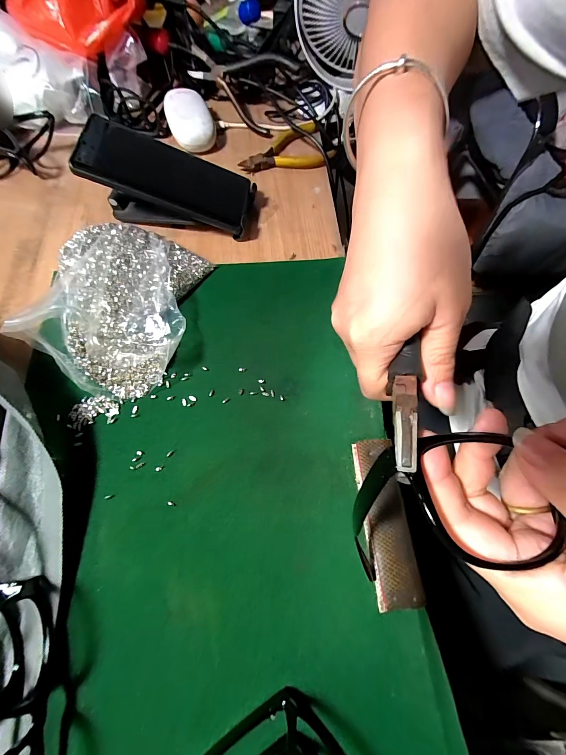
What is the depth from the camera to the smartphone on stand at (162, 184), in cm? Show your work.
Opposite edges: (78, 141), (250, 212)
Real size parallel to the image plane ≈ 19.6 cm
Size in pixels = √((250 - 78)² + (212 - 141)²) = 186 px
Focal length ≈ 320 px
Depth = focal length · real size / size in pixels = 320 · 19.6 / 186 = 33.7 cm
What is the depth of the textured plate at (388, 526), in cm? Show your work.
Opposite edges: (365, 439), (404, 610)
Real size parallel to the image plane ≈ 13.6 cm
Size in pixels = √((404 - 365)² + (610 - 439)²) = 175 px
Depth = focal length · real size / size in pixels = 320 · 13.6 / 175 = 24.9 cm
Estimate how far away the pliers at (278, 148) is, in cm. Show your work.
Opposite edges: (242, 170), (320, 151)
Real size parallel to the image plane ≈ 10.3 cm
Size in pixels = √((320 - 242)² + (170 - 151)²) = 80 px
Depth = focal length · real size / size in pixels = 320 · 10.3 / 80 = 41.2 cm
